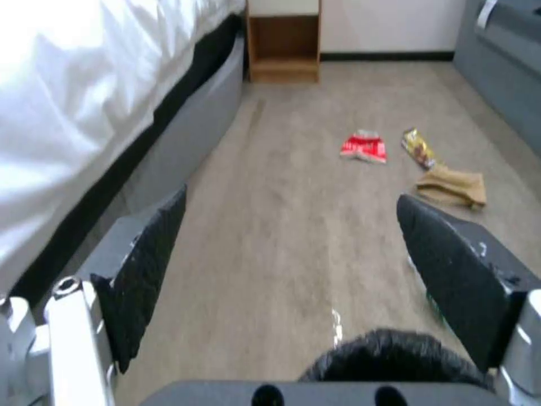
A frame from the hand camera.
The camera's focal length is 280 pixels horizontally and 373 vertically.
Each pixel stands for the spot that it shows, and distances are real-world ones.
Euclidean distance pixel (x=85, y=232) to pixel (x=459, y=51) = 1902 mm
pixel (x=247, y=228) depth value = 817 mm
depth margin pixel (x=255, y=69) over pixel (x=85, y=232) = 1074 mm
